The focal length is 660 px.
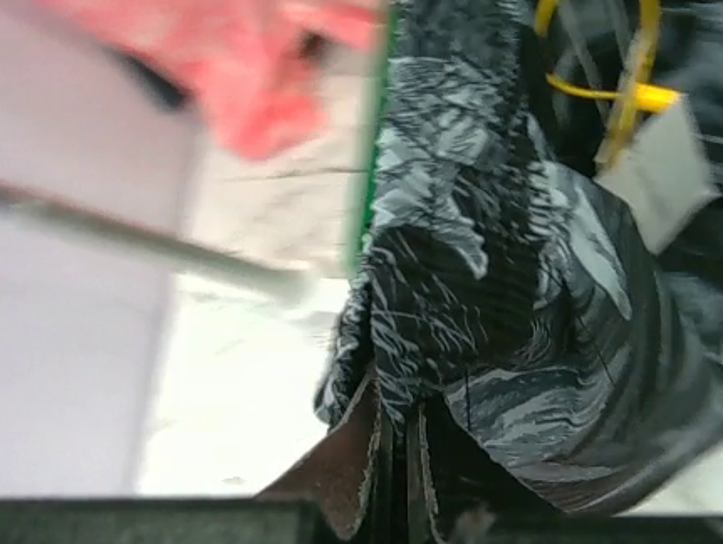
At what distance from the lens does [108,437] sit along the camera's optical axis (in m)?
0.70

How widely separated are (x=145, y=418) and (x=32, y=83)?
0.35m

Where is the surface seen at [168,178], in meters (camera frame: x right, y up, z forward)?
(-0.211, 0.102, 0.744)

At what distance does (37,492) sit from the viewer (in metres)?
0.65

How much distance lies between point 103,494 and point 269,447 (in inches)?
9.05

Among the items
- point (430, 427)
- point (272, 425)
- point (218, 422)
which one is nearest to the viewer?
point (430, 427)

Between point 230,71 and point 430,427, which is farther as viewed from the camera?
point 230,71

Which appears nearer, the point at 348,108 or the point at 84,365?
the point at 348,108

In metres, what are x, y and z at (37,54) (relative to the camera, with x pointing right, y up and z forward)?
(-0.300, 0.201, 0.639)

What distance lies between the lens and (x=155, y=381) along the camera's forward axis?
0.73 metres

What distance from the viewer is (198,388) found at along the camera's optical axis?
0.68m

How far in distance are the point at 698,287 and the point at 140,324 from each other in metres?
0.58

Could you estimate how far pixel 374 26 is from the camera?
1.829 ft

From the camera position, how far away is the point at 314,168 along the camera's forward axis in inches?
24.63

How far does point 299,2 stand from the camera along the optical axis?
1.845 feet

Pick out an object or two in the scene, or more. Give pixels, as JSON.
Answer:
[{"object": "paper tag", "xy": [656, 172]}]

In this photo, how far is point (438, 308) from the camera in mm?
112
